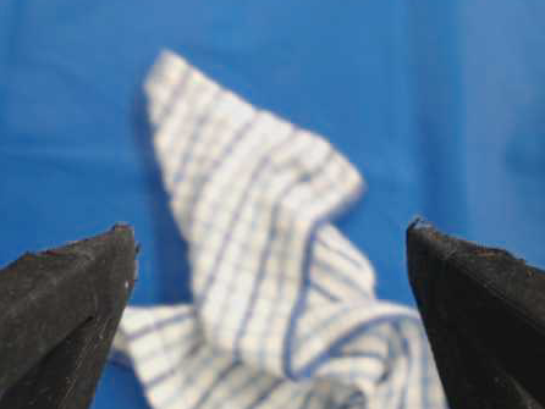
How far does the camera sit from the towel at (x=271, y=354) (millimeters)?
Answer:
Depth: 432mm.
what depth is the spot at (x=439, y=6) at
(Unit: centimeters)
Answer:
Its depth is about 57.2cm.
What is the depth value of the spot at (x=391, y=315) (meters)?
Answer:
The spot at (x=391, y=315) sits about 0.437m away.
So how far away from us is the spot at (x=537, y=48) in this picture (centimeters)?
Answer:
I'd say 55.9cm.
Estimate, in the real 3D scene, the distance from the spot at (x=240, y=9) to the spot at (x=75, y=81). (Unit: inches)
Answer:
Around 5.1in.
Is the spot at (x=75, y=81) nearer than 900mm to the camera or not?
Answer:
yes
